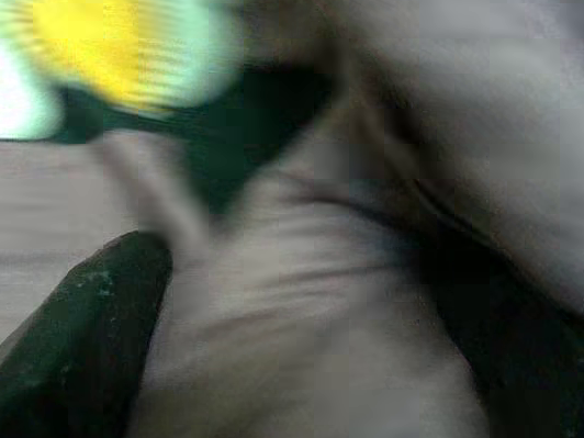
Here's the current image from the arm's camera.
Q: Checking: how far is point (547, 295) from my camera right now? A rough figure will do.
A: 6 centimeters, roughly.
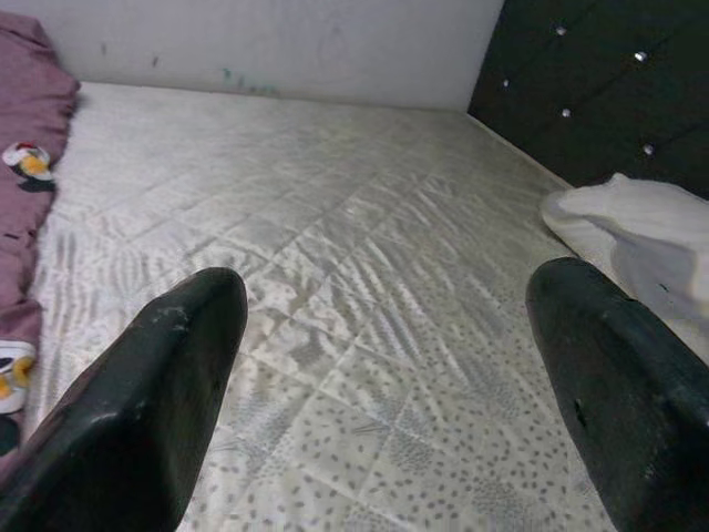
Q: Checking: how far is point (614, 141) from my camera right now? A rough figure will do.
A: 112 centimeters, roughly.
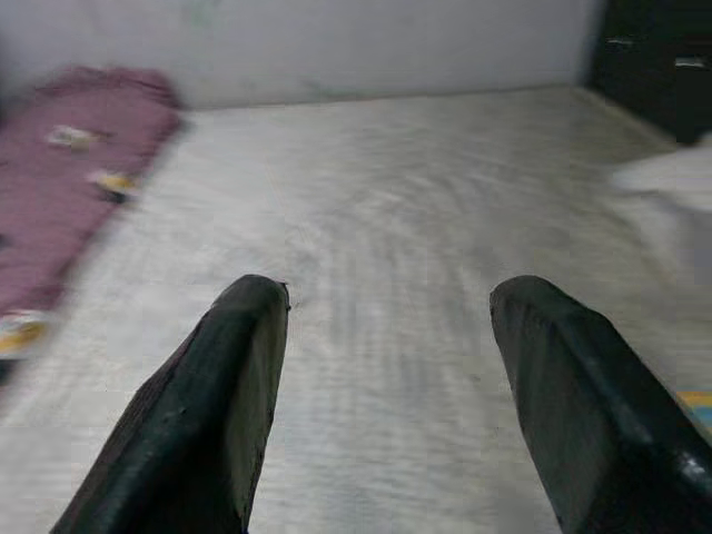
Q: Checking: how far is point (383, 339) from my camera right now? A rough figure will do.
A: 60 centimeters, roughly.
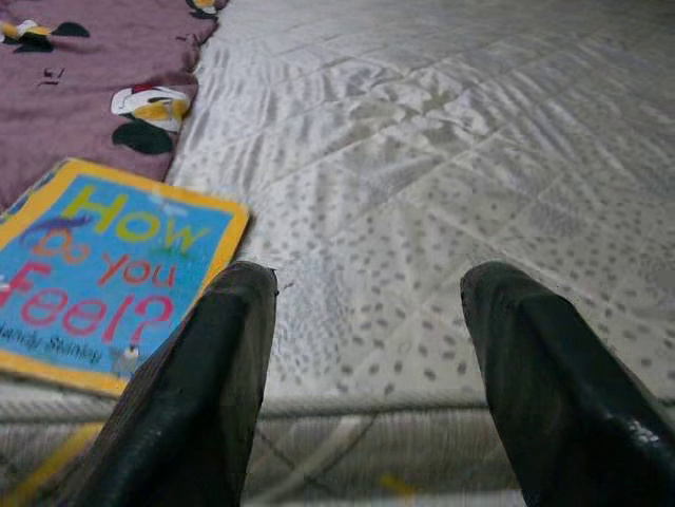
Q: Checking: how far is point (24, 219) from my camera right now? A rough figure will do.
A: 32 centimeters, roughly.
